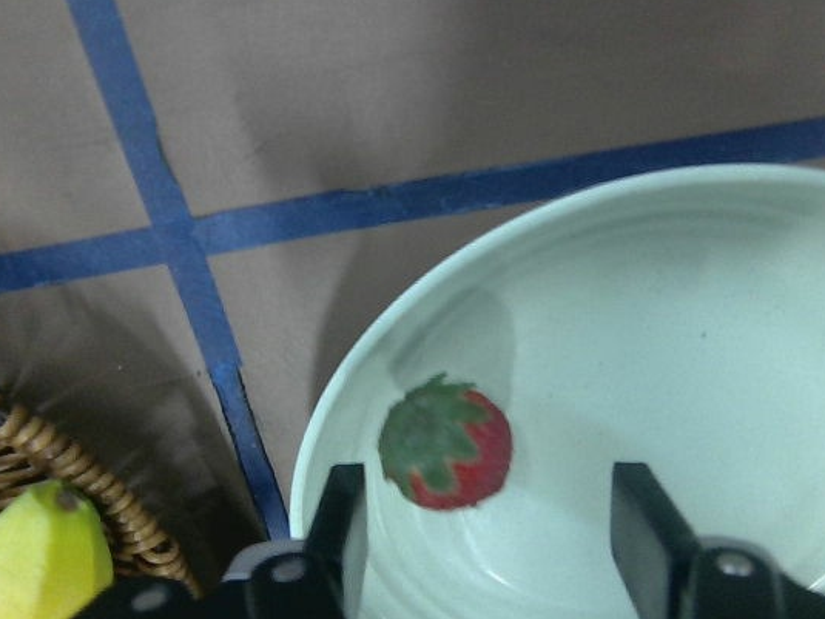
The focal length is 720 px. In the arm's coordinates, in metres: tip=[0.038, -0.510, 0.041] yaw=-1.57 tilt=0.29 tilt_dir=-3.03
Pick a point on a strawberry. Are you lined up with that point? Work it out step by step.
Strawberry: at (446, 440)
Spot straight below the gripper: (487, 459)
Offset right in the image ~ -0.009 m
Offset up in the image ~ 0.005 m
Image right, in the arm's axes = (cos(yaw), sin(yaw)) = (cos(-1.57), sin(-1.57)) = (0.001, -1.000)
Image up, in the arm's axes = (-sin(yaw), cos(yaw)) = (1.000, 0.001)
Move = offset right * image right + offset up * image up = -0.009 * (0.001, -1.000) + 0.005 * (1.000, 0.001) = (0.005, 0.009) m
New position = tip + move = (0.038, -0.510) + (0.005, 0.009) = (0.043, -0.501) m
Length of the move = sqrt(0.005**2 + 0.009**2) = 0.010 m
Lined up (within 0.02 m)? 0.010 < 0.02, so yes
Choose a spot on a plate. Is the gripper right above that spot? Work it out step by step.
Plate: at (710, 324)
Spot straight below the gripper: (487, 459)
Offset right in the image ~ 0.058 m
Offset up in the image ~ 0.021 m
Image right, in the arm's axes = (cos(yaw), sin(yaw)) = (cos(-1.57), sin(-1.57)) = (0.001, -1.000)
Image up, in the arm's axes = (-sin(yaw), cos(yaw)) = (1.000, 0.001)
Move = offset right * image right + offset up * image up = 0.058 * (0.001, -1.000) + 0.021 * (1.000, 0.001) = (0.021, -0.058) m
New position = tip + move = (0.038, -0.510) + (0.021, -0.058) = (0.059, -0.568) m
Length of the move = sqrt(0.021**2 + (-0.058)**2) = 0.062 m
Lined up (within 0.02 m)? 0.062 >= 0.02, so no
